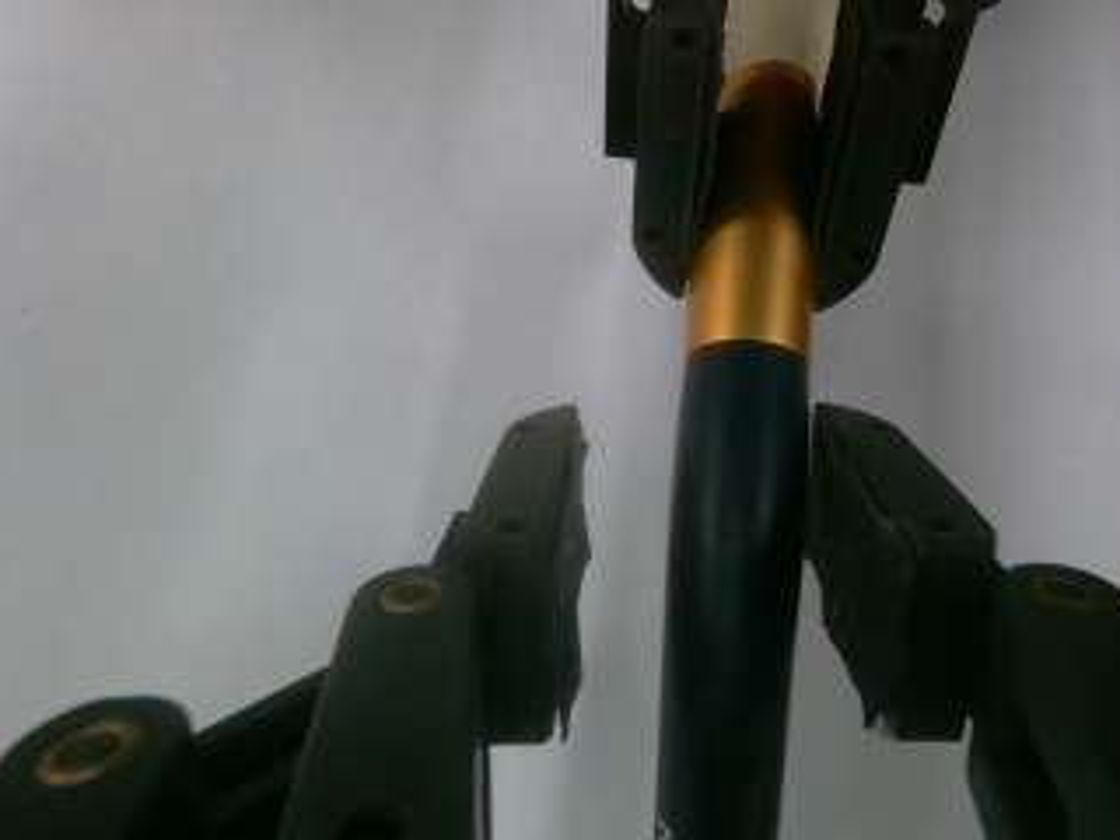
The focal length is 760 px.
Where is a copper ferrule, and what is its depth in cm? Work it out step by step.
Location: (754, 271)
Edge pixels: (707, 207), (811, 210)
Size in pixels = √((811 − 707)² + (210 − 207)²) = 104 px
Physical size ≈ 1.4 cm
Distance from the camera = focal length × physical size ÷ size in pixels = 760 × 1.4 ÷ 104 = 10.2 cm
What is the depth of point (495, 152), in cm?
18.4
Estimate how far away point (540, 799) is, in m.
0.143
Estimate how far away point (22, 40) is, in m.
0.180
